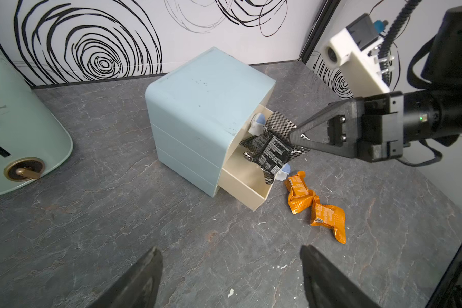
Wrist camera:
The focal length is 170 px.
The Euclidean distance from the gripper fingertips to the pale blue chest located at <199, 106> is 17cm.
Moving straight along its axis, the tool tip reaches the level of the lowest drawer located at <242, 187> after 14cm.
The lowest drawer located at <242, 187> is positioned to the gripper's right.
